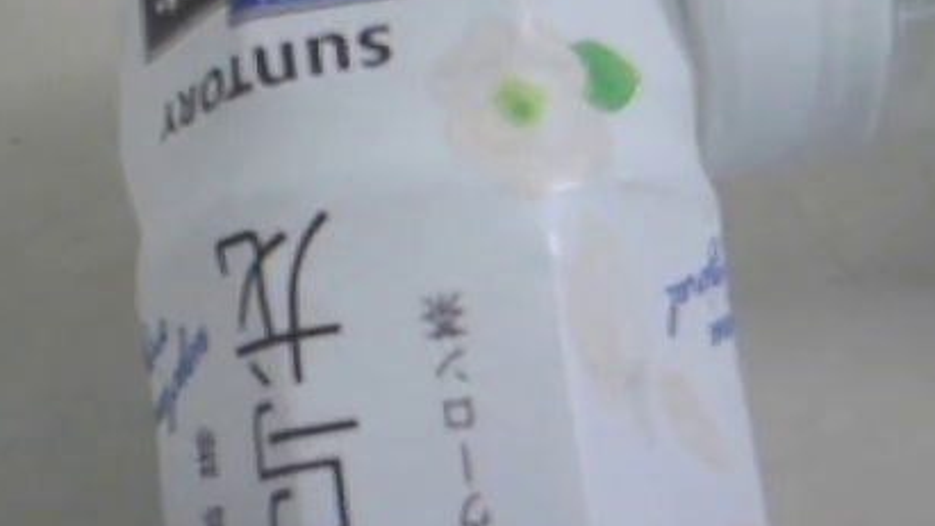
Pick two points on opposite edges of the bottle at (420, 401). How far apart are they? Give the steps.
Physical size ≈ 5.8 cm
Edges: (157, 427), (738, 370)
Size in pixels = √((738 - 157)² + (427 - 370)²) = 584 px
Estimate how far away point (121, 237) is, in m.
0.163
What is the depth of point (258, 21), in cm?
10.4
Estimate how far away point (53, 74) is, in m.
0.168
